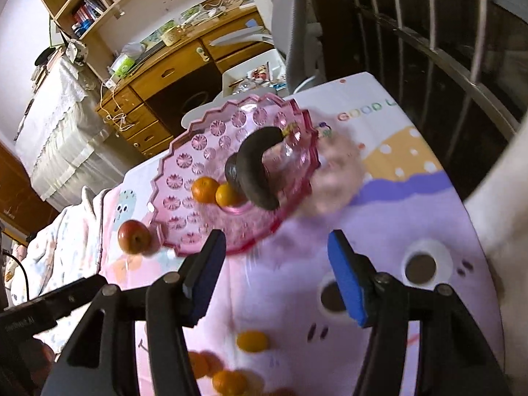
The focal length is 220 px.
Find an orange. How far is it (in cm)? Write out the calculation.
Location: (203, 190)
Endpoints: (201, 202), (207, 177)
Apparent span = sqrt((207 - 201)**2 + (202 - 177)**2) = 26 px
True span ~ 4.1 cm
Distance from the camera = focal length * true span / apparent span = 220 * 4.1 / 26 = 34.7 cm
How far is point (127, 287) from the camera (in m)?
0.326
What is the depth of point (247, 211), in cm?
32.3
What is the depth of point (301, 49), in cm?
45.9
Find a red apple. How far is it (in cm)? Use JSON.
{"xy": [134, 238], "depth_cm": 32.5}
